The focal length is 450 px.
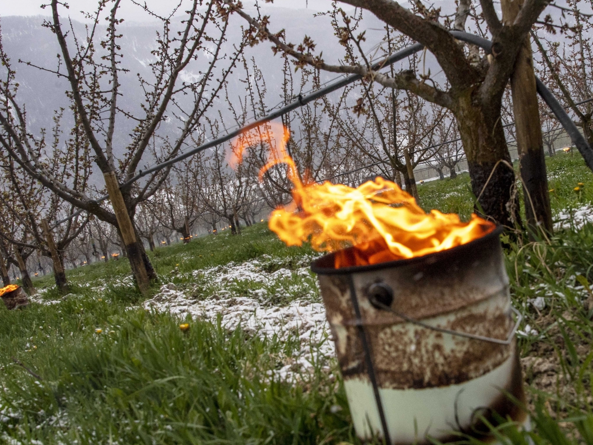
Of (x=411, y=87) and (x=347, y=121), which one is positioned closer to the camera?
(x=411, y=87)

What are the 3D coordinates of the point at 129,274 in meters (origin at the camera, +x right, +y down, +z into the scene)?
(-3.71, 1.16, 10.25)

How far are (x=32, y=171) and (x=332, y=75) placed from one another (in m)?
9.95

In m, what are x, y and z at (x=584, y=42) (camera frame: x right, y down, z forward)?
(6.23, -3.89, 9.66)

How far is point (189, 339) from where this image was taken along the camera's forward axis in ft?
9.04

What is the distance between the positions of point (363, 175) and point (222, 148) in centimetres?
683

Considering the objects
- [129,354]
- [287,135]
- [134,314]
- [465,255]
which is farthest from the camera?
[287,135]

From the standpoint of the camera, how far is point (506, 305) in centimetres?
146

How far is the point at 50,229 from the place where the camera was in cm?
1030

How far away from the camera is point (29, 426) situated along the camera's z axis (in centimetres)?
235

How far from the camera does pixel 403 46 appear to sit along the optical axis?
792cm

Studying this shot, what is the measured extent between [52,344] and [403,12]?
11.1ft

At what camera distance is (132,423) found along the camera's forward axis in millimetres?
2004

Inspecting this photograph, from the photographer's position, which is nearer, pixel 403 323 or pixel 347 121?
pixel 403 323

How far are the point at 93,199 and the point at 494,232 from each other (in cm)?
653

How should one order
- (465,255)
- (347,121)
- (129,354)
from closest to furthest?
(465,255), (129,354), (347,121)

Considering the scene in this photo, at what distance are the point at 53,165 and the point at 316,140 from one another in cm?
592

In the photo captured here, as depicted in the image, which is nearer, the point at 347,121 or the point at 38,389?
the point at 38,389

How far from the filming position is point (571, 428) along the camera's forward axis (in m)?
1.47

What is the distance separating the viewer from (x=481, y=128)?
2.86m

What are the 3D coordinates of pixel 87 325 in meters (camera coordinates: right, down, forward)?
(-2.11, 1.05, 4.67)

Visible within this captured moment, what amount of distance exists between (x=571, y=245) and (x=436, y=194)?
9354 mm

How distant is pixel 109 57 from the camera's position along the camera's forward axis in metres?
6.50
